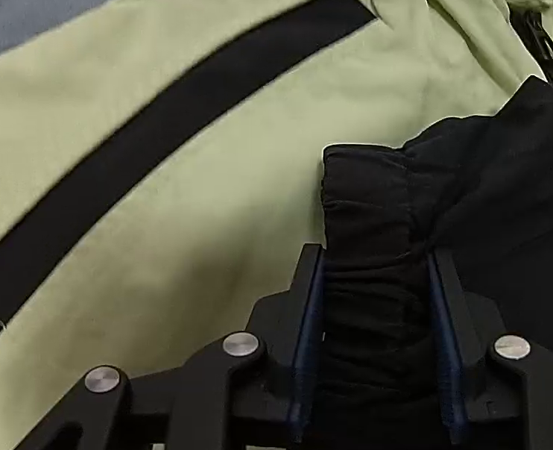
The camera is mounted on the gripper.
How far is pixel x=367, y=301 from the light green hooded jacket at x=222, y=86 (cm)? Digits only. It may not be in the frame, in which case answer "missing". 8.7
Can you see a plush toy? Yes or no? no
Find the black elastic sleeve cuff and give the pixel. It may not be in the frame, in which case answer "missing". x=371, y=206
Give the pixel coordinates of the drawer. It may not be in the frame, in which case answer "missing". missing
